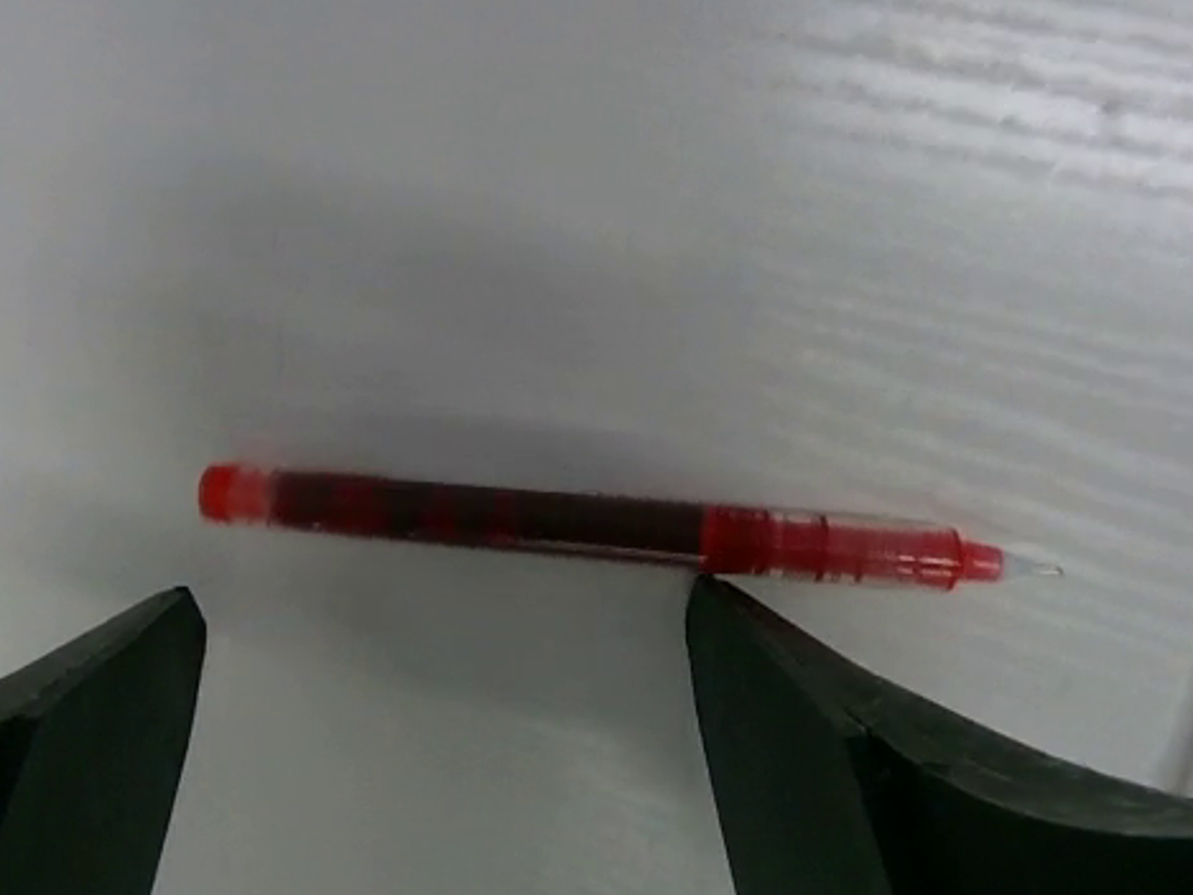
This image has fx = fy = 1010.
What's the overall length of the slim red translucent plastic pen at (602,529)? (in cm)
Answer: 13.0 cm
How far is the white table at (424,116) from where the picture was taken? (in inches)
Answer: 5.8 in
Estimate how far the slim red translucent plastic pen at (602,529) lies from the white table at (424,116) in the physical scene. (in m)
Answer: 0.066 m
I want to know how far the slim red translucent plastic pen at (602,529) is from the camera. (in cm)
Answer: 14.9 cm
